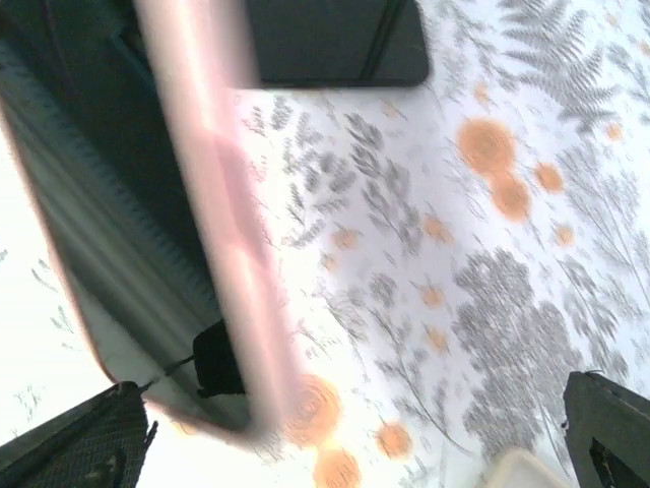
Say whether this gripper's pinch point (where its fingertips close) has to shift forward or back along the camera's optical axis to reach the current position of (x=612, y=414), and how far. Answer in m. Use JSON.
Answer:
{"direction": "back", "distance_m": 0.019}

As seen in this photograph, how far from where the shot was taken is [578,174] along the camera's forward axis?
326mm

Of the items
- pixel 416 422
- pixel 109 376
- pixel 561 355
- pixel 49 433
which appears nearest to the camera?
pixel 49 433

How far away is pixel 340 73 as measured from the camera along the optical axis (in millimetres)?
297

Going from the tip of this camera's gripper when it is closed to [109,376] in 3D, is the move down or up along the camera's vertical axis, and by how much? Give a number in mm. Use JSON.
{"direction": "down", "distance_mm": 37}

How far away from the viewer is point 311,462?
0.826 feet

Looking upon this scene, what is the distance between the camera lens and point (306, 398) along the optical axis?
25.8 centimetres

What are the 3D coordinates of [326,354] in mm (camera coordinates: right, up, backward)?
(1, -67, -265)

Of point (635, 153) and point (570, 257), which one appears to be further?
point (635, 153)

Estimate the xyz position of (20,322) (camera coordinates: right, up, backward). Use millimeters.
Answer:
(-161, -42, -240)

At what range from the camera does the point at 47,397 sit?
0.23 metres

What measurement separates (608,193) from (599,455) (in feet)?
1.02

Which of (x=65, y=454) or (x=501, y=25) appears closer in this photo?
(x=65, y=454)

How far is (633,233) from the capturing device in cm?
32.5

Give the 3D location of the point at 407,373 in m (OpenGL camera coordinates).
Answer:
(0.053, -0.082, -0.272)

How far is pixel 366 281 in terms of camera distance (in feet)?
0.91

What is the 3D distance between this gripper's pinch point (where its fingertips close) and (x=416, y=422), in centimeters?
19.5

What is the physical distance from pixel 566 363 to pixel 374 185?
183 mm

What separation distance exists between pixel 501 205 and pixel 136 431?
0.28m

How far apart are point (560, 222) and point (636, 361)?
0.12m

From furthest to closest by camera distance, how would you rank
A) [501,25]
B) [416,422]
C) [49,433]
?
[501,25] > [416,422] > [49,433]

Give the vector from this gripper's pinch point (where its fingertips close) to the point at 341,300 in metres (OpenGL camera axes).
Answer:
(0.003, -0.001, -0.179)

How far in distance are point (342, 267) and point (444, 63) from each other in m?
0.17

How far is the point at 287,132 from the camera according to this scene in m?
0.29

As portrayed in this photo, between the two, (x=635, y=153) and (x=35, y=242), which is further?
(x=635, y=153)

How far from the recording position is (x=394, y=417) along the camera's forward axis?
26.5 centimetres
